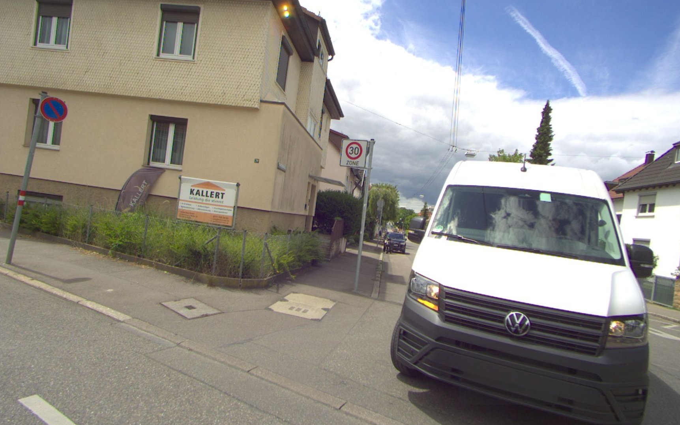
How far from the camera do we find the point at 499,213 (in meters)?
5.25

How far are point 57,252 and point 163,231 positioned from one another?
2.23m

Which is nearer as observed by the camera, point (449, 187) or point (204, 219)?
point (449, 187)

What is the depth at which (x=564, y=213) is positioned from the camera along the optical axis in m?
4.86

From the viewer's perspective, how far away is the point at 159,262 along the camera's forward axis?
7420 mm

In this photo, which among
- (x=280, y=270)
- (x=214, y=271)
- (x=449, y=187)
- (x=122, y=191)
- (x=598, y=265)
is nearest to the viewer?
(x=598, y=265)

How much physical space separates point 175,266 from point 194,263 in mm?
458

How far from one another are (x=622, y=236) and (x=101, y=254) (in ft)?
29.5

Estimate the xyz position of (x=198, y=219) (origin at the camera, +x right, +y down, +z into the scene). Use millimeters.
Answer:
(-3400, 178, 9257)

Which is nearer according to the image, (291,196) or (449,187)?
(449,187)

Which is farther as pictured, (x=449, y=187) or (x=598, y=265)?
(x=449, y=187)

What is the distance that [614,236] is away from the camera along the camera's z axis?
3.90 m

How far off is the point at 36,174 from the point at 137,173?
325cm

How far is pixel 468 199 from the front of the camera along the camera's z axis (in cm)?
549

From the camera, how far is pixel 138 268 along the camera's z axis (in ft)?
23.7

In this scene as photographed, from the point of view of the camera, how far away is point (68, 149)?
11110 millimetres

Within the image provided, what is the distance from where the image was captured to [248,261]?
6.94 metres

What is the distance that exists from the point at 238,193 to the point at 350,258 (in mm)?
8866

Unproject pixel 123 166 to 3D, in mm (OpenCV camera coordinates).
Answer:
(-6129, -1242, 10871)

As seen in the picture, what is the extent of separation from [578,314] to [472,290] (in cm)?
76

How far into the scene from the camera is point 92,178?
433 inches

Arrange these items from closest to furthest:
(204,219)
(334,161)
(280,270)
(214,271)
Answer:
(214,271)
(280,270)
(204,219)
(334,161)

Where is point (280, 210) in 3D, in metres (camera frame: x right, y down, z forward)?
(-1.73, -0.06, 11.13)
